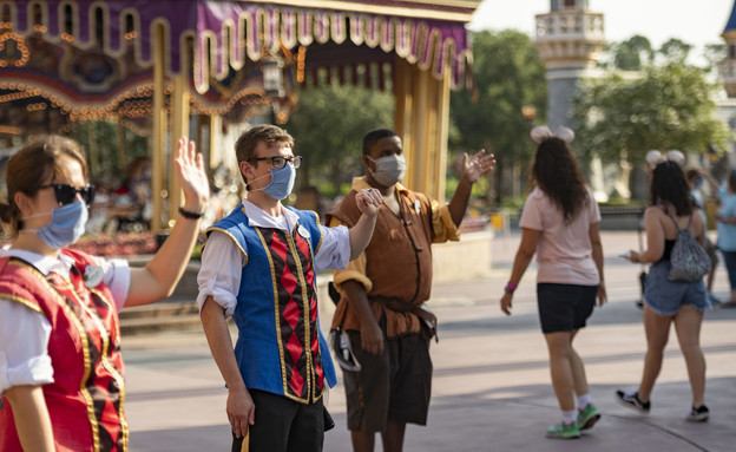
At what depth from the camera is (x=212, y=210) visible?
723 inches

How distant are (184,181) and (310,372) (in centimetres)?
111

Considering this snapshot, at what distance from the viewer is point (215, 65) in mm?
15211

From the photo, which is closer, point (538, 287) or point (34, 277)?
point (34, 277)

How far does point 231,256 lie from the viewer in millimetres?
4246

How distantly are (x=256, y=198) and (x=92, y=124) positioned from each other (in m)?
25.7

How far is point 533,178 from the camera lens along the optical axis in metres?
7.20

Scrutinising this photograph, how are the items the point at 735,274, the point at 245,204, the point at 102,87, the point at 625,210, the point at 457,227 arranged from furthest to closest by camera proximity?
the point at 625,210 → the point at 102,87 → the point at 735,274 → the point at 457,227 → the point at 245,204

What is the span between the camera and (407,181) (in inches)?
737

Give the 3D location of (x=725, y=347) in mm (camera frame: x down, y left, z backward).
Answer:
(1109, -3268, -10633)

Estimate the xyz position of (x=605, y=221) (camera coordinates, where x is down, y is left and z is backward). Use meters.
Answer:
(-0.15, -7.72, -37.81)

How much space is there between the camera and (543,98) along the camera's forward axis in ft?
193

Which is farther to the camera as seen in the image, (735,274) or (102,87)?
(102,87)

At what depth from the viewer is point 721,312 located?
1352cm

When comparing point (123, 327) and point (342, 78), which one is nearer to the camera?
point (123, 327)

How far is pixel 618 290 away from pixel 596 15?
29.8 m

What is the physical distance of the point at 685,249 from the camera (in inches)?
296

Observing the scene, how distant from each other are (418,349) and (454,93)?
173ft

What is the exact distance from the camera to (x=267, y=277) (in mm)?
4258

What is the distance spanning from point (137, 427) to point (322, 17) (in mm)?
9516

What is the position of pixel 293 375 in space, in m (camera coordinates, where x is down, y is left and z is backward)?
(0.55, 0.27, -4.25)

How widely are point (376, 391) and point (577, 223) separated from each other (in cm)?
198

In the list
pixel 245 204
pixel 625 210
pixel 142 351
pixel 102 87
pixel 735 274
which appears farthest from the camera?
pixel 625 210
